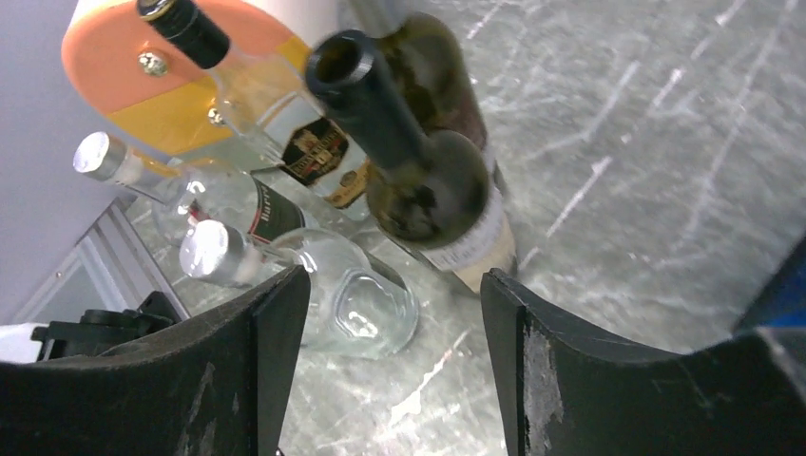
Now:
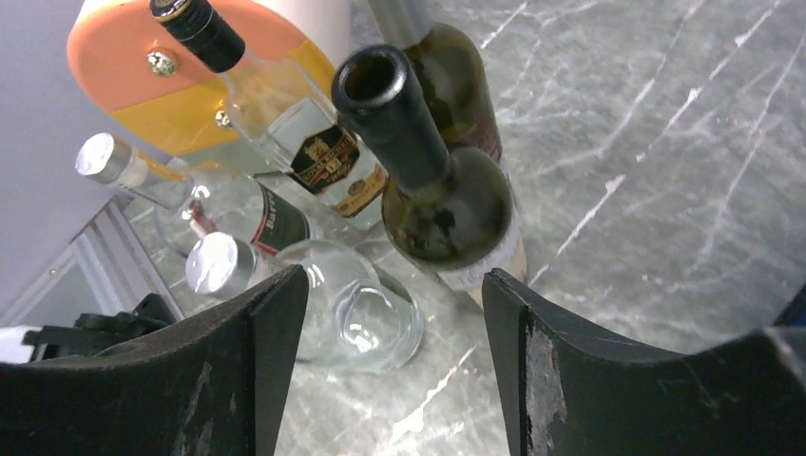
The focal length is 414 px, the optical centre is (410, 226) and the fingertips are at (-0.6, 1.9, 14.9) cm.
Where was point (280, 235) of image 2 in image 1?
[276, 226]
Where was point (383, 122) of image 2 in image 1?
[352, 102]
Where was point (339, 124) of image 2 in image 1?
[327, 116]
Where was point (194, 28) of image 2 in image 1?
[179, 26]
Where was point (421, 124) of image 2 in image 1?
[392, 105]
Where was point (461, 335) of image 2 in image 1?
[455, 319]
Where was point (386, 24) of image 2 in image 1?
[364, 15]
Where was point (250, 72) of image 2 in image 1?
[238, 68]
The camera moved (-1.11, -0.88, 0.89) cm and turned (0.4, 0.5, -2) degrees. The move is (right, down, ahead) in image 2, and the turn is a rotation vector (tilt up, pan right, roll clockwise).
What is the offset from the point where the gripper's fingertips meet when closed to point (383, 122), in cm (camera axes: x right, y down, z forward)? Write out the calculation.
Match in image 1: (352, 102)
Lens distortion: small
Without the rotation = (352, 102) rotated by (-0.4, -0.5, 2) degrees = (353, 103)
Disparity in x = 353 - 383 = -30 px
Pixels from centre = 353 - 410 = -57 px
Depth = (focal length × move right - pixels from centre × move ahead) / disparity = (414 × (-1.11) - (-57) × 0.89) / (-30) = (-459.54 - (-50.73)) / (-30) = -408.81 / (-30) = 13.6 cm
Right of the camera = (x - centre x) × depth / focal length = (383 - 410) × 13.6 / 414 = -0.9 cm
Down from the camera = (y - centre y) × depth / focal length = (122 - 226) × 13.6 / 414 = -3.4 cm
From the fingertips = (right, down, depth) - fingertips = (-0.9, -3.4, 13.6) - (-0.6, 1.9, 14.9) = (-0.3, -5.3, -1.3) cm
Between the fingers? no
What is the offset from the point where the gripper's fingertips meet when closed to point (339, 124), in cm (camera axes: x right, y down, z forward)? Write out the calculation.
Match in image 1: (327, 116)
Lens distortion: small
Without the rotation = (327, 116) rotated by (-0.4, -0.5, 2) degrees = (327, 116)
Disparity in x = 327 - 339 = -12 px
Pixels from centre = 327 - 410 = -83 px
Depth = (focal length × move right - pixels from centre × move ahead) / disparity = (414 × (-1.11) - (-83) × 0.89) / (-12) = (-459.54 - (-73.87)) / (-12) = -385.67 / (-12) = 32.1 cm
Right of the camera = (x - centre x) × depth / focal length = (339 - 410) × 32.1 / 414 = -5.5 cm
Down from the camera = (y - centre y) × depth / focal length = (124 - 226) × 32.1 / 414 = -7.9 cm
From the fingertips = (right, down, depth) - fingertips = (-5.5, -7.9, 32.1) - (-0.6, 1.9, 14.9) = (-4.9, -9.8, 17.2) cm
Between the fingers? no
